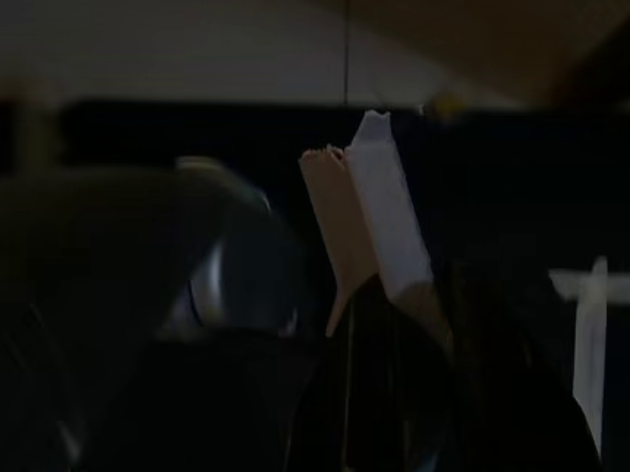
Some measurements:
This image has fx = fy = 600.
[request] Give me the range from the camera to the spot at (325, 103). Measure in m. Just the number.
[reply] 0.695
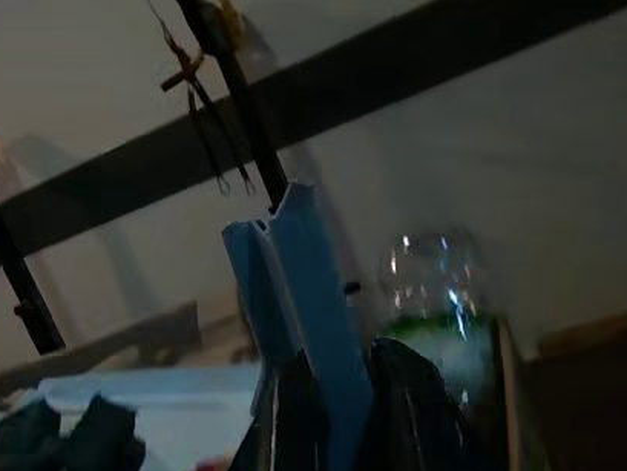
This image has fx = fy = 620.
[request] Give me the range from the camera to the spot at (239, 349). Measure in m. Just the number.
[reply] 0.470
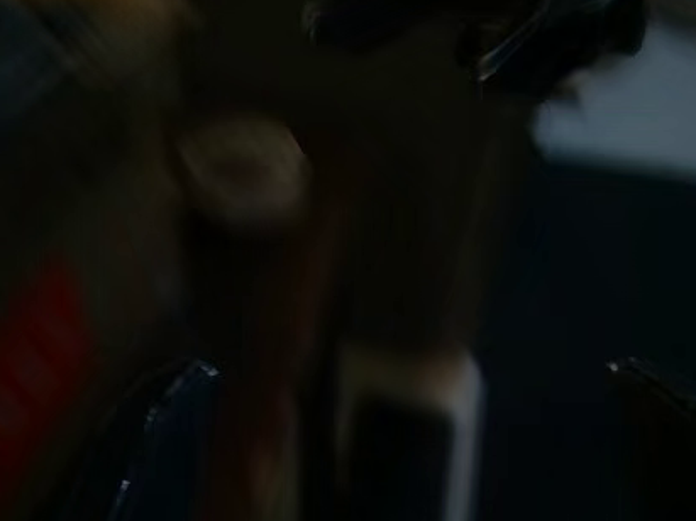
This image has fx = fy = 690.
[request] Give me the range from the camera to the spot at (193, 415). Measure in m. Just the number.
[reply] 0.096
